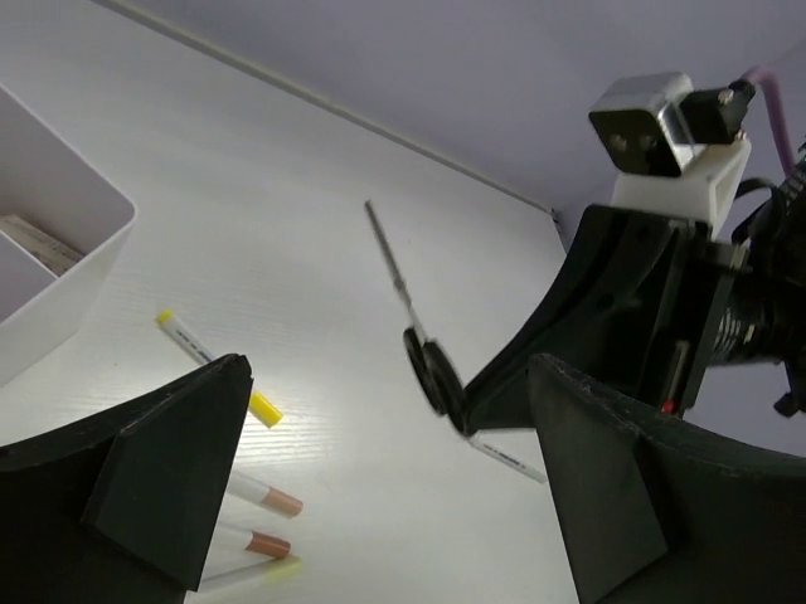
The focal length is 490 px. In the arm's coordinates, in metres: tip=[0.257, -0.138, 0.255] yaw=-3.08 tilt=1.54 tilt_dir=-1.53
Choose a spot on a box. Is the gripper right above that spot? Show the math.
Box: at (52, 188)
Going straight down, the gripper lands at: (153, 526)
Offset right in the image ≈ -0.122 m
Offset up in the image ≈ 0.135 m
Image right, in the arm's axes = (cos(yaw), sin(yaw)) = (cos(-3.08), sin(-3.08)) = (-0.998, -0.062)
Image up, in the arm's axes = (-sin(yaw), cos(yaw)) = (0.062, -0.998)
Move = offset right · image right + offset up · image up = -0.122 · (-0.998, -0.062) + 0.135 · (0.062, -0.998) = (0.130, -0.127) m
Goal = tip + move = (0.257, -0.138) + (0.130, -0.127) = (0.387, -0.265) m
Length of the move = √(0.130² + (-0.127)²) = 0.182 m
Lined up (within 0.02 m)? 0.182 ≥ 0.02, so no
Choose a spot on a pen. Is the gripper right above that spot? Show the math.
Pen: at (169, 321)
Going straight down, the gripper lands at: (153, 526)
Offset right in the image ≈ -0.032 m, after correcting for the viewing angle (in raw pixels, the point is right of the landing spot)
Offset up in the image ≈ 0.143 m
Image right, in the arm's axes = (cos(yaw), sin(yaw)) = (cos(-3.08), sin(-3.08)) = (-0.998, -0.062)
Image up, in the arm's axes = (-sin(yaw), cos(yaw)) = (0.062, -0.998)
Move = offset right · image right + offset up · image up = -0.032 · (-0.998, -0.062) + 0.143 · (0.062, -0.998) = (0.041, -0.141) m
Goal = tip + move = (0.257, -0.138) + (0.041, -0.141) = (0.298, -0.279) m
Length of the move = √(0.041² + (-0.141)²) = 0.147 m
Lined up (within 0.02 m)? 0.147 ≥ 0.02, so no
